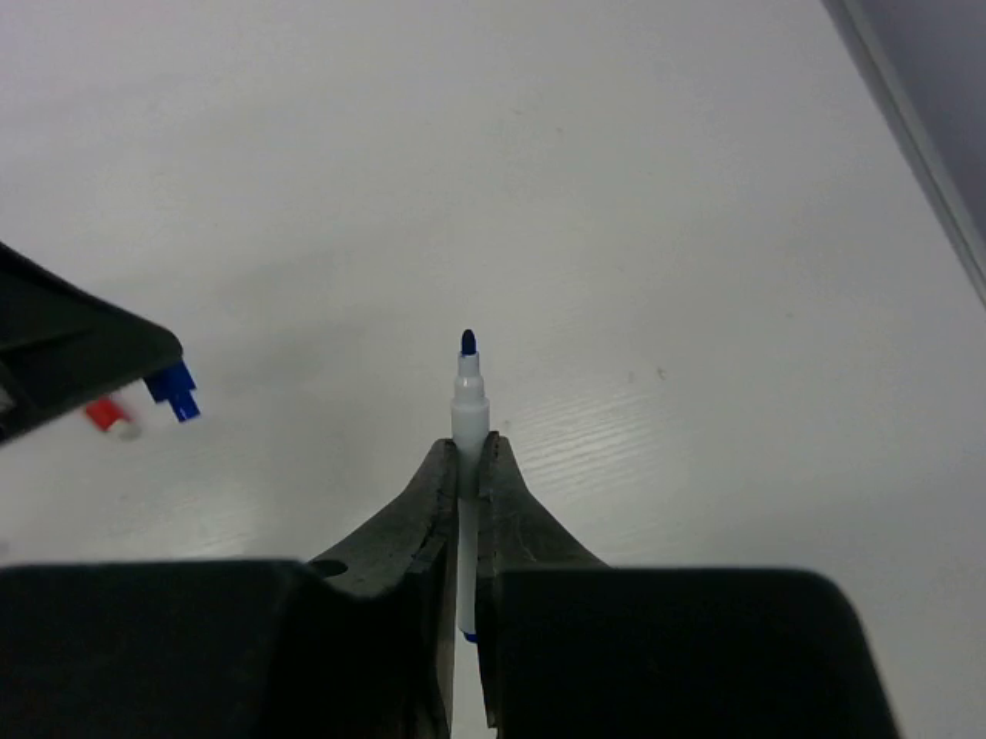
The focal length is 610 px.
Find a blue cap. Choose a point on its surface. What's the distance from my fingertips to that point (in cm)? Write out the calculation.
Where the fingertips would meet: at (474, 452), depth ≈ 14.9 cm
Blue cap: at (173, 384), depth ≈ 24.0 cm
Forward = object depth - fingertip depth = 24.0 - 14.9 = 9.1 cm
Right of the fingertips ≈ -12.3 cm
Down from the fingertips ≈ -1.5 cm
Distance = √(forward² + right² + down²) = √(9.1² + (-12.3)² + (-1.5)²) = 15.4 cm
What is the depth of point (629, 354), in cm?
34.6
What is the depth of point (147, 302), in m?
0.352
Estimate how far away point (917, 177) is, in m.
0.385
